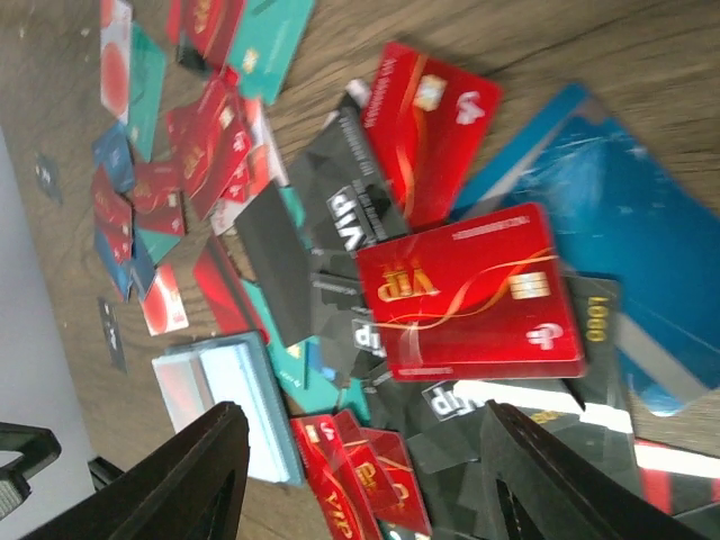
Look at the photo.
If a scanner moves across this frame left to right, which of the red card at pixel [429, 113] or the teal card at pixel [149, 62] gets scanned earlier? the teal card
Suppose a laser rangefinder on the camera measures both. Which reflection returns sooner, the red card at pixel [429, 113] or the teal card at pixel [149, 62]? the red card
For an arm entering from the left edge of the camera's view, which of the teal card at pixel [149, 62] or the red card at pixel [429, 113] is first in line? the teal card
